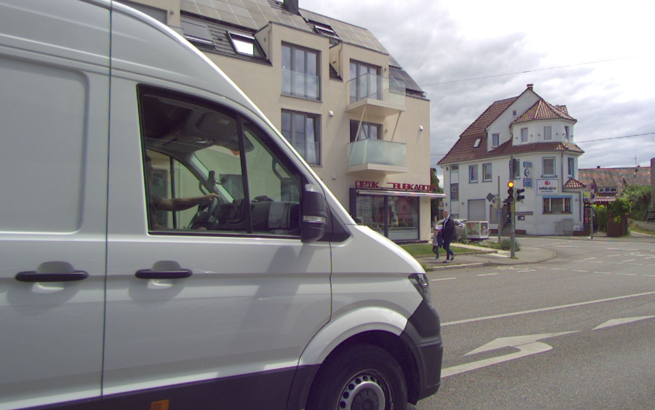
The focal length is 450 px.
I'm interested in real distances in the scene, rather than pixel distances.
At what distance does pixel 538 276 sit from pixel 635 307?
4269mm

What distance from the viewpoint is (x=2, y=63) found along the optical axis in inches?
77.2

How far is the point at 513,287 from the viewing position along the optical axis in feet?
32.1

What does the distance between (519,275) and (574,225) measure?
31.7 meters

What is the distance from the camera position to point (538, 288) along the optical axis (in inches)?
380

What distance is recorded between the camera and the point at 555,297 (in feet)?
28.2

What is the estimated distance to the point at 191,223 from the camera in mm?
2365

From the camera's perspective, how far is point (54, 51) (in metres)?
2.06

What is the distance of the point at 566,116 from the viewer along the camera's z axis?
4070cm

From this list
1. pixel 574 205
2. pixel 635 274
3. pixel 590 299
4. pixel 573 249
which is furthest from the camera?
pixel 574 205

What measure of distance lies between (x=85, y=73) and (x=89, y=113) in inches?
60.4

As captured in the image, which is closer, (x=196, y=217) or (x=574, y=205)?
(x=196, y=217)

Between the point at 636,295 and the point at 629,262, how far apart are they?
8.45 meters

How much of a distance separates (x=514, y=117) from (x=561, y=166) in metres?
6.29

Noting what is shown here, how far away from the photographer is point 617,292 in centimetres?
892

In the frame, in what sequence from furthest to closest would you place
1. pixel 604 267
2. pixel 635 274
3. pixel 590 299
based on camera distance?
1. pixel 604 267
2. pixel 635 274
3. pixel 590 299

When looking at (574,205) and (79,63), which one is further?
(574,205)

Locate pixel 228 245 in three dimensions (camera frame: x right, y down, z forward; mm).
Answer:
(-515, 202, 2350)

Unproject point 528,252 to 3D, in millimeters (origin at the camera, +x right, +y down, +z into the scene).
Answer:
(8851, 2031, 19437)

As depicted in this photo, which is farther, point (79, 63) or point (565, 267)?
point (565, 267)

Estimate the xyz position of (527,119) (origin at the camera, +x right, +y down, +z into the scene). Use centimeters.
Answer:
(1859, -756, 4109)

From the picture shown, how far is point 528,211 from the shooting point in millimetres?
40573

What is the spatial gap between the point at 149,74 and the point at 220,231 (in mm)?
822
